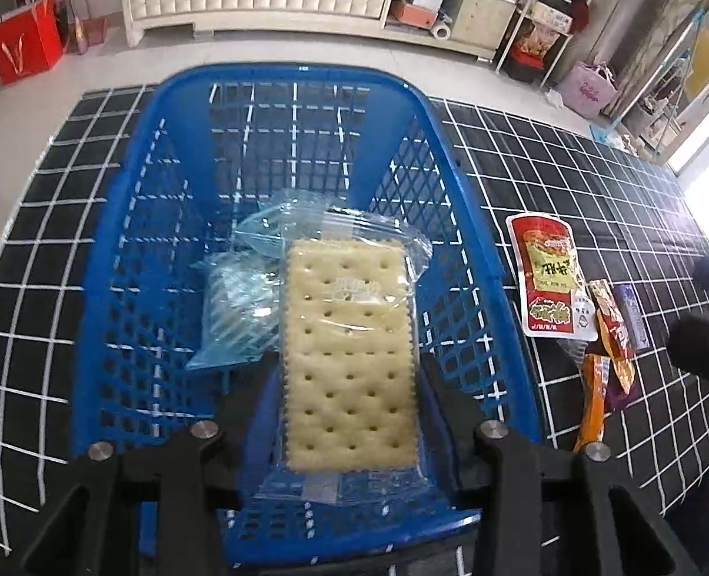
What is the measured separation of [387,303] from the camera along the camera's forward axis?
118mm

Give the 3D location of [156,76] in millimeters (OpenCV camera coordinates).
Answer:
(-738, -778, 1022)

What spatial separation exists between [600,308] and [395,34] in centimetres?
151.8

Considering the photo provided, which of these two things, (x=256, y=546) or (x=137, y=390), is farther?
(x=137, y=390)

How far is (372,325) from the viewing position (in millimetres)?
115

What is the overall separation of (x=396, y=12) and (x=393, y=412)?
5.499 ft

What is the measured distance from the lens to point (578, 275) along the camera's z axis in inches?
12.25

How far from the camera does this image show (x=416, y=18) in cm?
123.7

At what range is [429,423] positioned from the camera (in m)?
0.09

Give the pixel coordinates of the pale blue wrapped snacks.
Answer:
(236, 307)

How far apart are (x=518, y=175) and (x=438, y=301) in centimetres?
28.9

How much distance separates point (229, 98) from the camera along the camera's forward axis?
210 millimetres

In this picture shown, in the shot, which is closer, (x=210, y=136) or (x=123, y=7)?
(x=210, y=136)

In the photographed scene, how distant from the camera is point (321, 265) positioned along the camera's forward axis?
0.12 m

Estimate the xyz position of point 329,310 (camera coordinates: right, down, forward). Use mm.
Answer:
(-8, 7, 116)

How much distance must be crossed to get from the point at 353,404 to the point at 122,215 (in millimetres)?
126

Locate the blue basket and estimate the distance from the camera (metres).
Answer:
(165, 201), 0.192 metres

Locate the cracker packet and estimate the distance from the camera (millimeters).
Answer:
(349,360), 111 millimeters

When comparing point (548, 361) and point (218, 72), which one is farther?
point (548, 361)

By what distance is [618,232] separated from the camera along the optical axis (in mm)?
392
